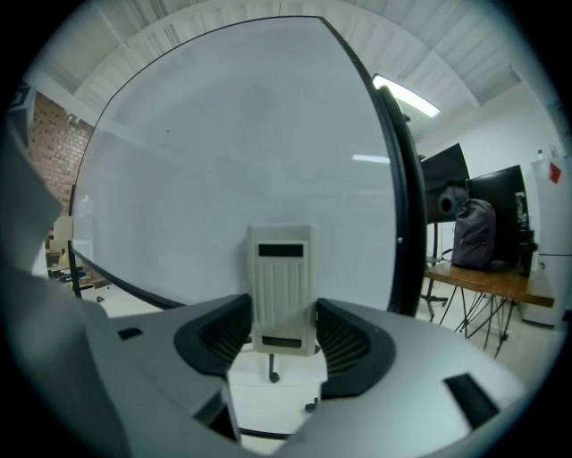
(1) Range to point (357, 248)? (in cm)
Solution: 12.3 centimeters
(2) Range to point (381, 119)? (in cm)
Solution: 12.4 centimeters
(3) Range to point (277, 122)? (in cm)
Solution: 14.1 centimeters
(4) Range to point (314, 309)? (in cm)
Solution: 8.4 centimeters
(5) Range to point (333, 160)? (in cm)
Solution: 12.8 centimeters
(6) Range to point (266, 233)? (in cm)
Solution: 9.4 centimeters
